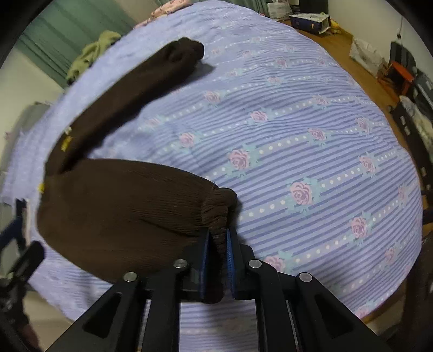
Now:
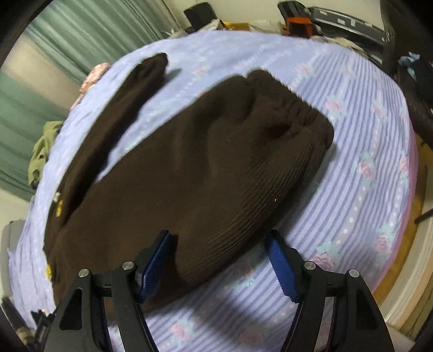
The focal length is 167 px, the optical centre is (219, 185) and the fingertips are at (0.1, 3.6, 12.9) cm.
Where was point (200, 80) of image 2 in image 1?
[203, 111]
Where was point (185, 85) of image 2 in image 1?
[189, 106]
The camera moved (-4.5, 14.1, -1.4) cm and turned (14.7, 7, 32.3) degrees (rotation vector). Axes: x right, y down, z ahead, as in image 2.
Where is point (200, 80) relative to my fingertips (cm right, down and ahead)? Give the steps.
Same point in image 1: (203, 111)
Lens distortion: too large to triangulate
Depth by eye ≈ 20.4 cm
Right of the camera ≈ -2.6 cm
Down from the camera ≈ -15.0 cm
Offset = (right, down, depth) − fingertips = (-2.6, -15.0, 20.4) − (0.1, 3.6, 12.9) = (-2.7, -18.6, 7.5) cm
If I closed now, would that point be between the fingertips? no
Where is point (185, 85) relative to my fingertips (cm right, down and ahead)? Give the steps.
Same point in image 1: (189, 106)
Lens distortion: too large to triangulate
Depth by eye ≈ 21.2 cm
Right of the camera ≈ -5.0 cm
Down from the camera ≈ -14.9 cm
Offset = (right, down, depth) − fingertips = (-5.0, -14.9, 21.2) − (0.1, 3.6, 12.9) = (-5.1, -18.5, 8.3) cm
If I closed now, would that point be between the fingertips? no
